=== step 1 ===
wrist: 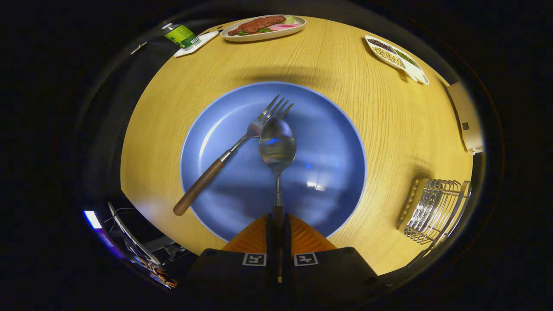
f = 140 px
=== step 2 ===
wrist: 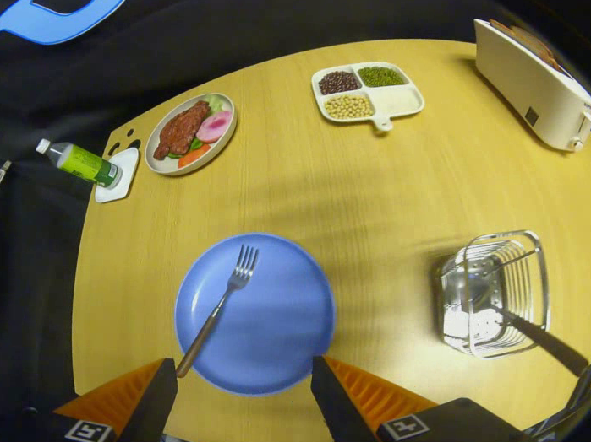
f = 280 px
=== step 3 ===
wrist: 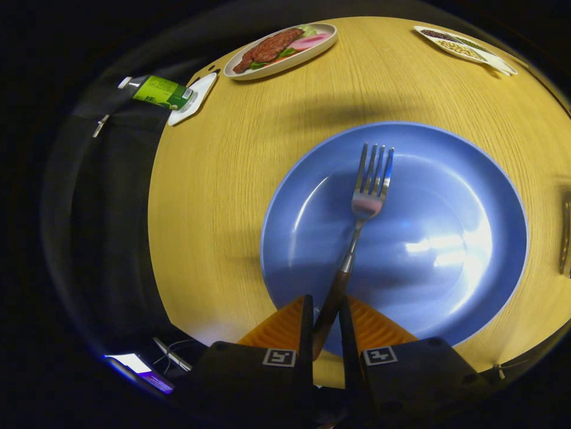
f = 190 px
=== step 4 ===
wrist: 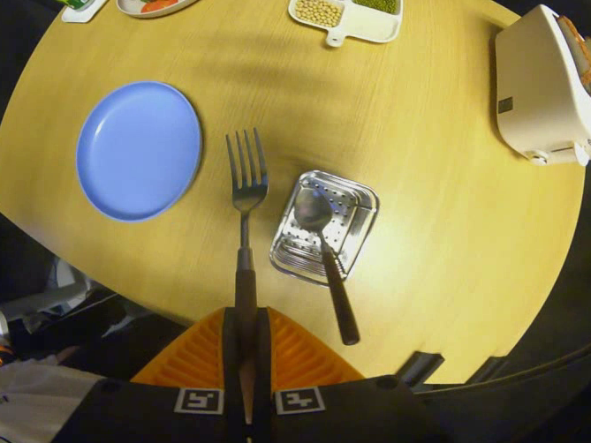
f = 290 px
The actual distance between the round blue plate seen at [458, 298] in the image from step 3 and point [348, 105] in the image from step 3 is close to 22.8 centimeters.
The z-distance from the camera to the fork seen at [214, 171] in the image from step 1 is 15.4 centimeters.
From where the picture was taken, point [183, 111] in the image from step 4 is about 32.8 centimeters away.
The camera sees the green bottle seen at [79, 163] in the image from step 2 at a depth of 41.6 centimeters.
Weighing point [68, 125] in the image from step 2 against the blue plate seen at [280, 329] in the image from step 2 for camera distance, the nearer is the blue plate seen at [280, 329] in the image from step 2.
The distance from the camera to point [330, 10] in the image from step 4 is 29.3 centimeters.
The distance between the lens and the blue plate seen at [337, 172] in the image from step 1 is 14.6 centimeters.
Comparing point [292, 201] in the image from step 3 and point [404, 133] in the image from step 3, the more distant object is point [292, 201] in the image from step 3.
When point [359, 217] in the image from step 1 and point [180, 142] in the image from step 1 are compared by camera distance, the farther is point [180, 142] in the image from step 1.
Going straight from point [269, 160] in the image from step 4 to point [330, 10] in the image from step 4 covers 26.6 centimeters.
